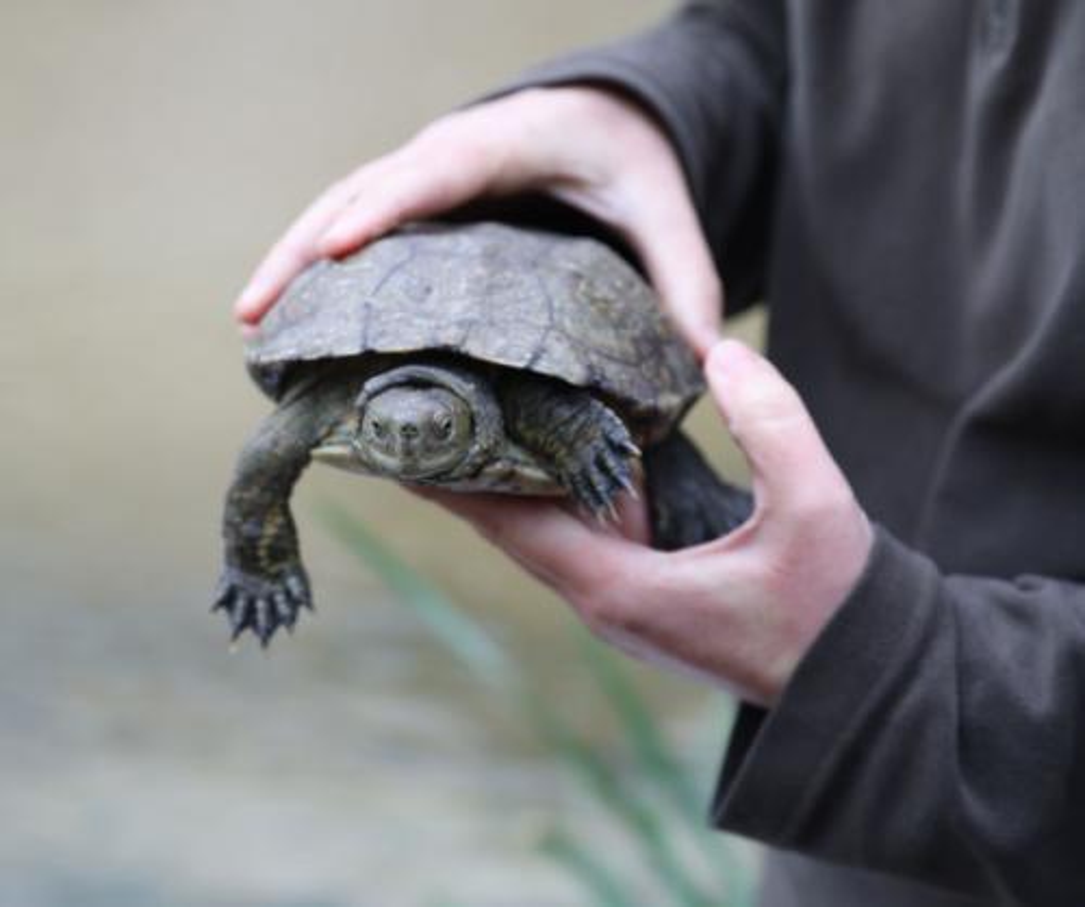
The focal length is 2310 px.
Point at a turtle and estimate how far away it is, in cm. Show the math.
Position in the image: (465, 391)
Opposite edges: (244, 448), (691, 352)
Size in the image = √((691 − 244)² + (448 − 352)²) = 457 px
Actual size ≈ 14.2 cm
Distance from the camera = focal length × actual size / size in the image = 2310 × 14.2 / 457 = 71.8 cm
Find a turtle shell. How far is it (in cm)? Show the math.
Position in the image: (487, 313)
Opposite edges: (283, 296), (691, 352)
Size in the image = √((691 − 283)² + (352 − 296)²) = 412 px
Actual size ≈ 12.8 cm
Distance from the camera = focal length × actual size / size in the image = 2310 × 12.8 / 412 = 71.8 cm
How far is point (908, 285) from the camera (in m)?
0.742
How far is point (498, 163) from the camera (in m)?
0.745
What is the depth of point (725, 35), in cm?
83.0
